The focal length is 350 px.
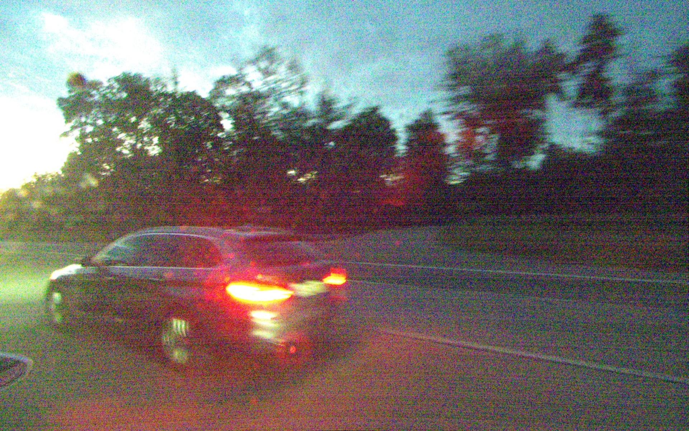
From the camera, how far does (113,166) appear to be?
63092mm

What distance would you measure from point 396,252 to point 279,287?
16.7 metres

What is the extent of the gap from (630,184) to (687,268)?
37479 millimetres

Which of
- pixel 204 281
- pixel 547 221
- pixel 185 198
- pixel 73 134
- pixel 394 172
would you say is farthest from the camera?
pixel 73 134

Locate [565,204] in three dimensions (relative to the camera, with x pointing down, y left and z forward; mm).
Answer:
(-2211, -28950, 46264)

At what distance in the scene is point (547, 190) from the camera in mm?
51050

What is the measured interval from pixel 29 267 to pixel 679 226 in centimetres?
3792

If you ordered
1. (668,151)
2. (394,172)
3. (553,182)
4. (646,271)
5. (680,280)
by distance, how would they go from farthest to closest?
(394,172) → (553,182) → (668,151) → (646,271) → (680,280)

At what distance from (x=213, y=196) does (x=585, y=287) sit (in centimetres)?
5980

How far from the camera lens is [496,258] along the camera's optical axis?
52.1ft

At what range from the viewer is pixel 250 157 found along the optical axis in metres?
42.9

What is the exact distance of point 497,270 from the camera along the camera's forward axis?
12090 millimetres

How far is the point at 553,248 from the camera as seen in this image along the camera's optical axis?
53.2 ft

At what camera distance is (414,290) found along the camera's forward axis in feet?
28.4

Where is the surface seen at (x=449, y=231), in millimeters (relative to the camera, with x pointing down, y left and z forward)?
(672, -7560, 25364)

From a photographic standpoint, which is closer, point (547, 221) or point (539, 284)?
point (539, 284)

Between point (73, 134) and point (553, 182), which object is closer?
point (553, 182)

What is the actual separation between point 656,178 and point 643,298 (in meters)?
42.2

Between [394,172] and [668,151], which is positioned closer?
[668,151]

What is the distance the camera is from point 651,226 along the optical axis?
2604cm

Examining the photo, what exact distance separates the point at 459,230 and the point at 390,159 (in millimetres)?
41953

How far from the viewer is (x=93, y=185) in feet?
252

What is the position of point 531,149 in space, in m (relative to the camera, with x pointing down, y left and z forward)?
(-8.78, -23.36, 44.14)
